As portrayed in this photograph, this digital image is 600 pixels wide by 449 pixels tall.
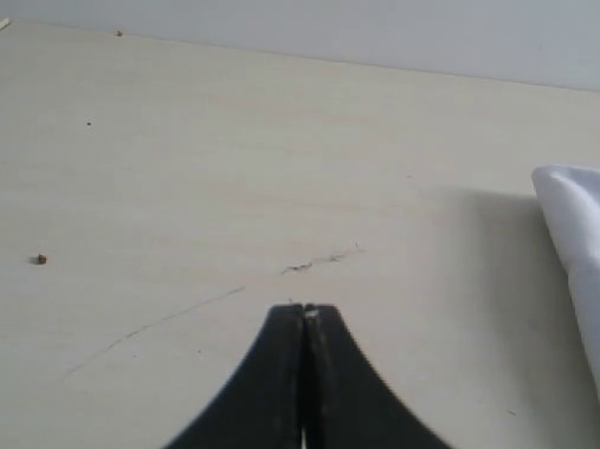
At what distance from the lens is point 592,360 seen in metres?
0.321

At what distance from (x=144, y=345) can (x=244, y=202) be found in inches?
5.65

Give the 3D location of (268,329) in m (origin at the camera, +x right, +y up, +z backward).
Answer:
(-0.006, -0.018, -0.104)

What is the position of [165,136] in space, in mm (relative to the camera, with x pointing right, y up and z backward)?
(-115, 75, -495)

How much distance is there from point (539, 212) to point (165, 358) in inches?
12.11

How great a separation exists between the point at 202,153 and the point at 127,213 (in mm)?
96

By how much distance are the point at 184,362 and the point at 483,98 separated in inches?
17.64

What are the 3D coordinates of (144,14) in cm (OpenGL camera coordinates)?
(-17.2, 23.4, -64.0)

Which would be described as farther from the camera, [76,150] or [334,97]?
[334,97]

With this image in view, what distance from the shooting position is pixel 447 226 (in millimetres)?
434

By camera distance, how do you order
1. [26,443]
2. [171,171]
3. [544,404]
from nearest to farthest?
1. [26,443]
2. [544,404]
3. [171,171]

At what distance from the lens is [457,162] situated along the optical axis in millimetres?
509

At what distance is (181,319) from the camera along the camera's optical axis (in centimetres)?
34.1

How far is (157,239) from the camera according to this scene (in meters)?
0.393

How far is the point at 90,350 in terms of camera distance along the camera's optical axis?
1.046 feet

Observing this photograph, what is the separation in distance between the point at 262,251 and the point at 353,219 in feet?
0.257

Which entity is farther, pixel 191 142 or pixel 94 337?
pixel 191 142

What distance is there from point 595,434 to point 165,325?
23.6 cm

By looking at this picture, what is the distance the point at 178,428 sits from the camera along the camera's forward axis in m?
0.289

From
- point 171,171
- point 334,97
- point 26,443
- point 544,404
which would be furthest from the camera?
point 334,97

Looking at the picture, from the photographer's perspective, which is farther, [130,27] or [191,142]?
[130,27]

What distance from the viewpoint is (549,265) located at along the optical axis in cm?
41.1

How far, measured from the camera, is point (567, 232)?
0.390m
